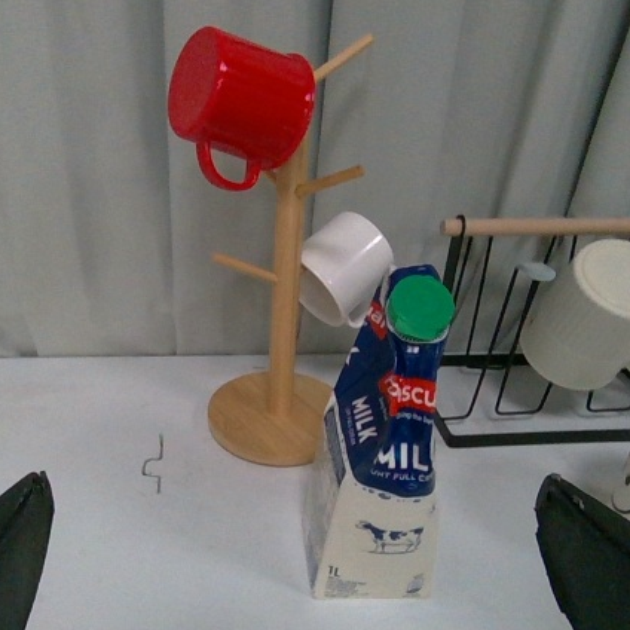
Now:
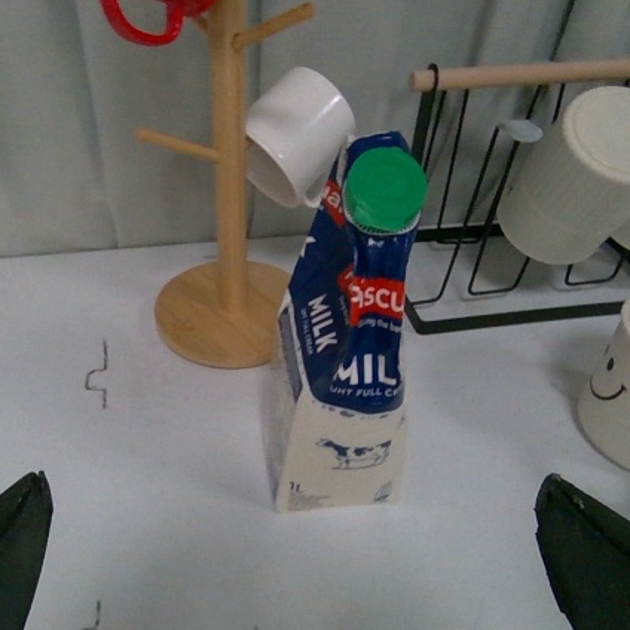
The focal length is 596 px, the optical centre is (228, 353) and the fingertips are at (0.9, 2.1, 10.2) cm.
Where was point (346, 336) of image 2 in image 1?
[385, 428]
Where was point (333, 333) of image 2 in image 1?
[373, 427]
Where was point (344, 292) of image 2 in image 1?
[384, 394]
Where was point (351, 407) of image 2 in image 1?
[388, 490]
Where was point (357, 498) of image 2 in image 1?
[390, 588]
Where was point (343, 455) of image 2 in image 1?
[380, 538]
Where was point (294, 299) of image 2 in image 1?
[339, 399]
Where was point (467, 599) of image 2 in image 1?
out of view
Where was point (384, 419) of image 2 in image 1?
[417, 504]
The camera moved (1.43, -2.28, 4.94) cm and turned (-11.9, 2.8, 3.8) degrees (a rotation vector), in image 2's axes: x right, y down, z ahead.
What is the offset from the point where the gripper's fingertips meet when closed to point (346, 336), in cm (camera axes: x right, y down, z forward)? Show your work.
Match in image 1: (385, 428)
Lens distortion: small
Corrected for the turn = (385, 428) rotated by (11.9, -2.8, -3.8) degrees = (354, 294)
Disparity in y = 294 - 336 = -42 px
Pixels from centre = 294 - 353 = -59 px
Depth = (focal length * move down - pixels from centre * move ahead) / disparity = (596 * (-2.28) - (-59) * 4.94) / (-42) = (-1358.88 - (-291.46)) / (-42) = -1067.42 / (-42) = 25.4 cm
Right of the camera = (x - centre x) * depth / focal length = (346 - 228) * 25.4 / 596 = 5.0 cm
Down from the camera = (y - centre y) * depth / focal length = (336 - 353) * 25.4 / 596 = -0.7 cm
Offset = (right, down, depth) - fingertips = (5.0, -0.7, 25.4) - (0.9, 2.1, 10.2) = (4.1, -2.8, 15.2) cm
Would closing now pinch that exact spot? no
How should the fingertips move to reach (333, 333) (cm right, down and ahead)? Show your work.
Match in image 1: (373, 427)
Lens distortion: small
Corrected for the turn = (373, 427) rotated by (11.9, -2.8, -3.8) degrees = (343, 294)
Disparity in y = 294 - 333 = -39 px
Pixels from centre = 294 - 353 = -59 px
Depth = (focal length * move down - pixels from centre * move ahead) / disparity = (596 * (-2.28) - (-59) * 4.94) / (-39) = (-1358.88 - (-291.46)) / (-39) = -1067.42 / (-39) = 27.4 cm
Right of the camera = (x - centre x) * depth / focal length = (333 - 228) * 27.4 / 596 = 4.8 cm
Down from the camera = (y - centre y) * depth / focal length = (333 - 353) * 27.4 / 596 = -0.9 cm
Offset = (right, down, depth) - fingertips = (4.8, -0.9, 27.4) - (0.9, 2.1, 10.2) = (3.9, -3.0, 17.2) cm
Would closing now pinch that exact spot? no
